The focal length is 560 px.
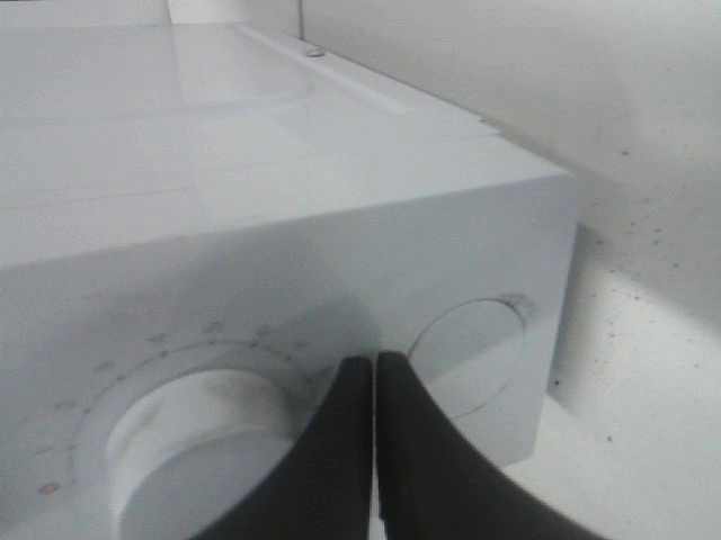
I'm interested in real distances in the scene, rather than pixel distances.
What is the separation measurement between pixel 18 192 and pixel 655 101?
0.132 m

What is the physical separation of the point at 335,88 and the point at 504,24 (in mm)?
56

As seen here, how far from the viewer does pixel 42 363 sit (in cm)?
9.2

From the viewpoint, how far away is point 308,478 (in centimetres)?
7.2

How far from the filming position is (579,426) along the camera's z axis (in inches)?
6.52

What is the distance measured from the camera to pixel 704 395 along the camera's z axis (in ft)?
0.413

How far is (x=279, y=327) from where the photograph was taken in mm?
106

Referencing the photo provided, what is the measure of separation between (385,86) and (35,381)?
5.60 inches

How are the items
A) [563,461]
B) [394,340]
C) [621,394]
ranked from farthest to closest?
[563,461], [621,394], [394,340]

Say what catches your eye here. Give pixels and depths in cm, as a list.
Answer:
- round button (473, 350): 13.0 cm

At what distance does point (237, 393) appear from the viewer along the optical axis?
3.99 inches

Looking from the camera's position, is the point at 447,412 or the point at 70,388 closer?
the point at 70,388

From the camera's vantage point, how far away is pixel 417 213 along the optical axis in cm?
10.9

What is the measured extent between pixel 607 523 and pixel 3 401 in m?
0.152

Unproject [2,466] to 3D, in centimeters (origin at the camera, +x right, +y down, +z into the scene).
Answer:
(-6.2, 3.8, 9.9)

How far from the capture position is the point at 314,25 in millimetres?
321

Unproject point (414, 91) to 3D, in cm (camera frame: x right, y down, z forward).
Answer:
(1.8, -5.4, 19.1)

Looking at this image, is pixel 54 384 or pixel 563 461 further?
pixel 563 461
